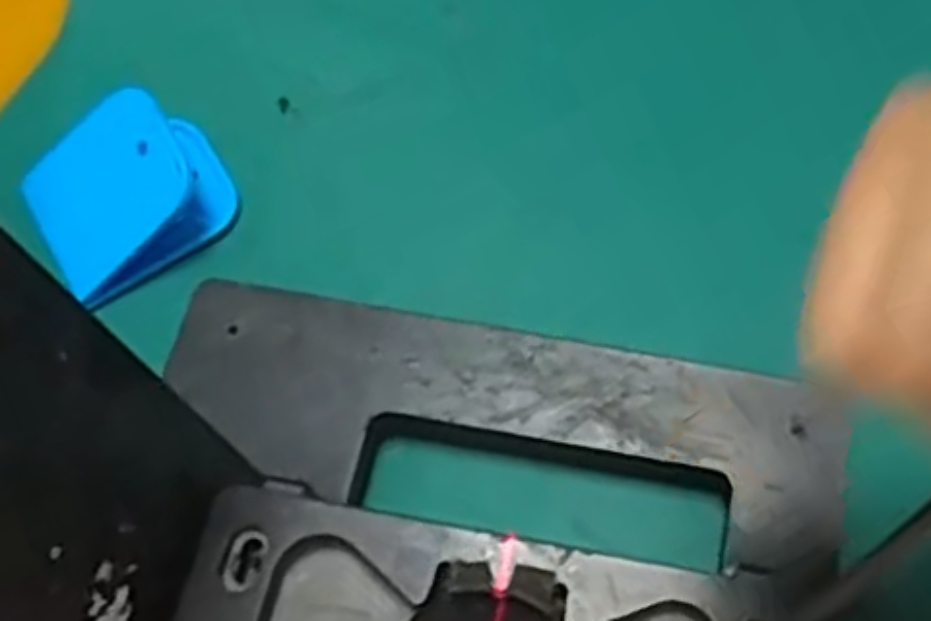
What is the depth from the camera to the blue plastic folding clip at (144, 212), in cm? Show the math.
Opposite edges: (41, 237), (208, 140)
Physical size across the line of sight ≈ 5.8 cm
Size in the image = √((208 − 41)² + (237 − 140)²) = 193 px
Focal length ≈ 1110 px
Distance from the camera = focal length × physical size ÷ size in the image = 1110 × 5.8 ÷ 193 = 33.4 cm
